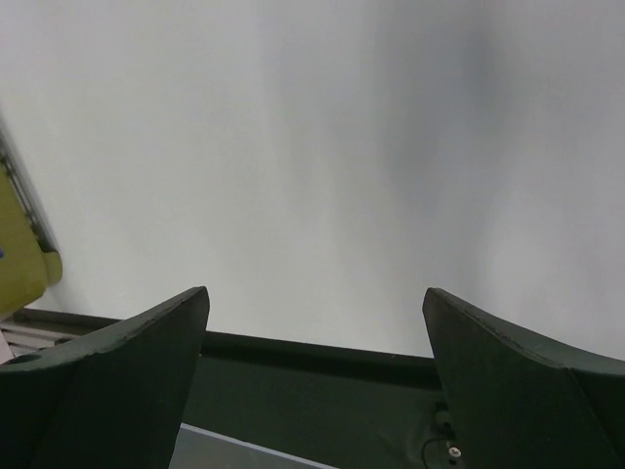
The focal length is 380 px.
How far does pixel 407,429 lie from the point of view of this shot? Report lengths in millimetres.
372 millimetres
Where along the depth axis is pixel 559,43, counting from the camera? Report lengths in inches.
8.3 inches
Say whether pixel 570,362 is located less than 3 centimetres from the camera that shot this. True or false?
false
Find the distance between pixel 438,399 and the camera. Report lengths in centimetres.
33.9 centimetres
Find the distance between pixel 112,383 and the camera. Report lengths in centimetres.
8.3 centimetres
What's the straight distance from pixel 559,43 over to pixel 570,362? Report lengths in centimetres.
21.2 centimetres
